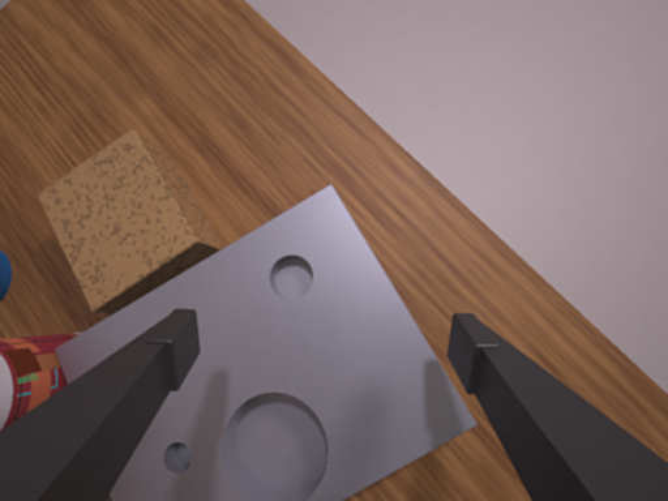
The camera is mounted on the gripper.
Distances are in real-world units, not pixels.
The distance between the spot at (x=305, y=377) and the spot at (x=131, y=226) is 140 mm.
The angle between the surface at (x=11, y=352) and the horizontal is 90 degrees.
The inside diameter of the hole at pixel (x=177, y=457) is 15 mm.
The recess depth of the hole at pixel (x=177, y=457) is 13 mm.
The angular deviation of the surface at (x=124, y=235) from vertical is 90 degrees.
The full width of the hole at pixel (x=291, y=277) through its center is 24 mm.
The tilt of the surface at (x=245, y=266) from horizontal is 0 degrees.
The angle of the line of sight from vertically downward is 12 degrees.
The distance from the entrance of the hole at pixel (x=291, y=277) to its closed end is 10 mm.
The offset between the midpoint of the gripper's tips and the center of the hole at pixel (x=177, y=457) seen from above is 107 mm.
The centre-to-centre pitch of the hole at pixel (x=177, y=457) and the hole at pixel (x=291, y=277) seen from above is 109 mm.
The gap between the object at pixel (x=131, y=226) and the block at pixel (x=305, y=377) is 11 mm.
